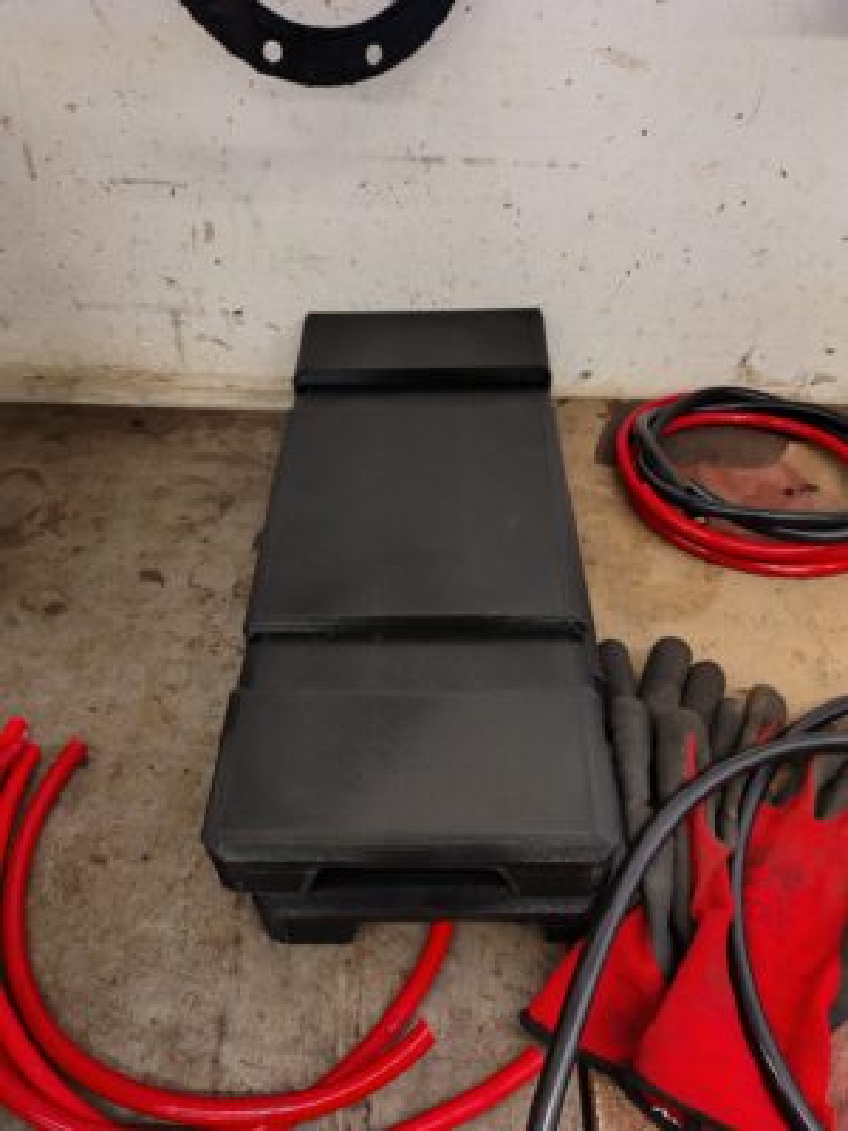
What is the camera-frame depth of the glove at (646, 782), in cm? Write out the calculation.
Opposite edges: (708, 660), (545, 1040)
Physical size across the line of sight: about 22.9 cm
Size in pixels = sqrt((708 - 545)^2 + (1040 - 660)^2) = 413 px
Focal length: about 820 px
Distance = focal length * physical size / size in pixels = 820 * 22.9 / 413 = 45.5 cm
